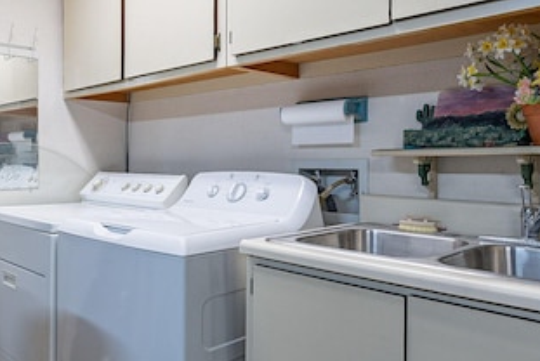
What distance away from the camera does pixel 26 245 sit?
6.40 ft

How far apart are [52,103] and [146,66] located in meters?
0.81

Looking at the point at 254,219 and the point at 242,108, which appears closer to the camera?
the point at 254,219

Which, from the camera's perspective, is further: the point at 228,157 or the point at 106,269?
the point at 228,157

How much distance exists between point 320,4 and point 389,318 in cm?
96

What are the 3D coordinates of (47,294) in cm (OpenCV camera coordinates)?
(-84, 43, 183)

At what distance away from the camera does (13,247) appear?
2043mm

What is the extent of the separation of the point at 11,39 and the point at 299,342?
212 centimetres

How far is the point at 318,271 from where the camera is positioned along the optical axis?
131cm

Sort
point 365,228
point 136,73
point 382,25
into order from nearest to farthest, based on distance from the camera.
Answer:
point 382,25, point 365,228, point 136,73

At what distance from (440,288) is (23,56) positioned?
232 centimetres

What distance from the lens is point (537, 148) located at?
1446mm

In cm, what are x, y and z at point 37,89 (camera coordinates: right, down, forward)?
(-125, -49, 256)

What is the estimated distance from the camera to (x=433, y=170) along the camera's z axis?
1.77 m

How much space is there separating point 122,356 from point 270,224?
641mm

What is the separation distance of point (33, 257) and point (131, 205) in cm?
53

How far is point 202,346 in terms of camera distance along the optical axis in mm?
1473

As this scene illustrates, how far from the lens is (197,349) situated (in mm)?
1454

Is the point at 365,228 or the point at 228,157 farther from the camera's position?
the point at 228,157

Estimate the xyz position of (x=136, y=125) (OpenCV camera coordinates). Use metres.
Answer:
(-0.81, -0.33, 2.93)

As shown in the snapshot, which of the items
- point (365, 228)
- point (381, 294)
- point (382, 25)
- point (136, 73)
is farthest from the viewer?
point (136, 73)

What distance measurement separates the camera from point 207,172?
2.30m

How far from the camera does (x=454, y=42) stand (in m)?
1.69
